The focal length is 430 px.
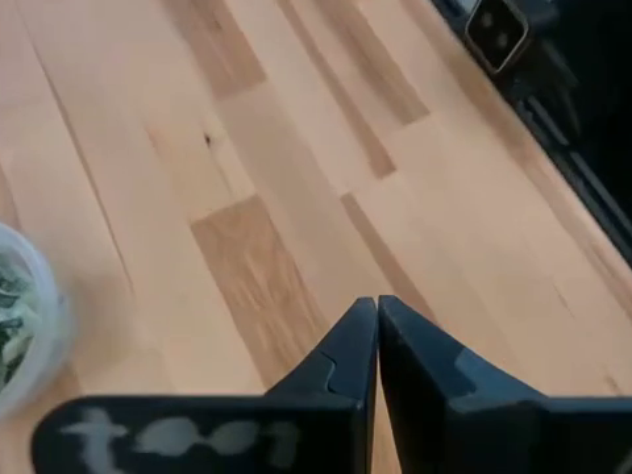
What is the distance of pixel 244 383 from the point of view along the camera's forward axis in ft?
0.77

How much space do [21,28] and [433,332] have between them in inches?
14.41

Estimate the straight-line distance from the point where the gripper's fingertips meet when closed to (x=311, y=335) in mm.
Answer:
142

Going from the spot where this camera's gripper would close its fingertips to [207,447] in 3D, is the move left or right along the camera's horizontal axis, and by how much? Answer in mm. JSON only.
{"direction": "left", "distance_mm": 26}

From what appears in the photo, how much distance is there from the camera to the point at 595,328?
0.25m

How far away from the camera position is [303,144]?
0.28 meters

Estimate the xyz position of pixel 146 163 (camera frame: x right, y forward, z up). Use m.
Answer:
(-0.108, 0.279, 0.047)

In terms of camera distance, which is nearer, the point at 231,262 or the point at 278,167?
the point at 231,262

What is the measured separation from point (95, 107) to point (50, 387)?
6.96 inches

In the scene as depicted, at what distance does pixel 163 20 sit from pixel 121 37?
32 millimetres

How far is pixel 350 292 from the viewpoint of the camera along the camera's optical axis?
0.830 ft

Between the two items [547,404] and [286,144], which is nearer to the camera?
[547,404]

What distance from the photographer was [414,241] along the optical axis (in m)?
0.26

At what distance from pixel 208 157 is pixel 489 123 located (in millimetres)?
194

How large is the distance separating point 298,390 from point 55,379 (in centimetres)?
22.9

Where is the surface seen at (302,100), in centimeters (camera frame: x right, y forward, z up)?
(-0.9, 29.6, 9.4)

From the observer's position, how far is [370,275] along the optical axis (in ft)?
0.84

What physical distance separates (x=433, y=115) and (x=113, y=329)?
0.24 metres

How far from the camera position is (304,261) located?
0.26 metres

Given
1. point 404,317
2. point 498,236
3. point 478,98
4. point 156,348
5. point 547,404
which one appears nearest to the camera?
point 547,404

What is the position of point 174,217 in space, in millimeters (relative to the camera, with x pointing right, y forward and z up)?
(-86, 267, 12)

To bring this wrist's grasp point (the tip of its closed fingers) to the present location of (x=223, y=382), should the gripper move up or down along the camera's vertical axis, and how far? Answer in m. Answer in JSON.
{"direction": "down", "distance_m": 0.060}

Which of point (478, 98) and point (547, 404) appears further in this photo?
point (478, 98)

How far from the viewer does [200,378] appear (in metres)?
0.24

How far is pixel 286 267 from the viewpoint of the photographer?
0.26 meters

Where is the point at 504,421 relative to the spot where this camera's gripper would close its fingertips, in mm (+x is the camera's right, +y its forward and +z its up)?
(3, -66, 1)

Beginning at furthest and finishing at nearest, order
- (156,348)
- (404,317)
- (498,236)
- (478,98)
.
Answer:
(478,98), (498,236), (156,348), (404,317)
